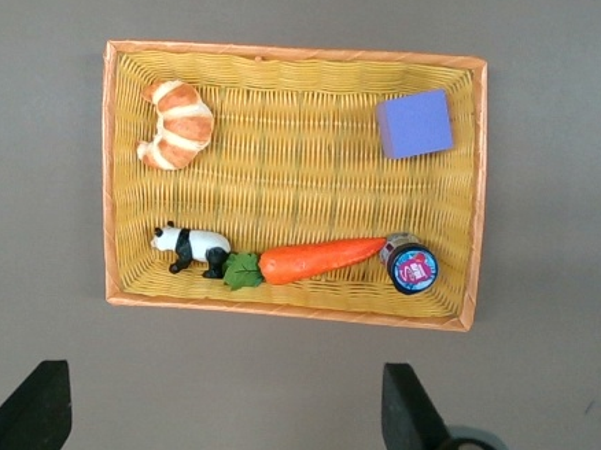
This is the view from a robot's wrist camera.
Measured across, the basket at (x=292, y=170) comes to 28.0 centimeters.
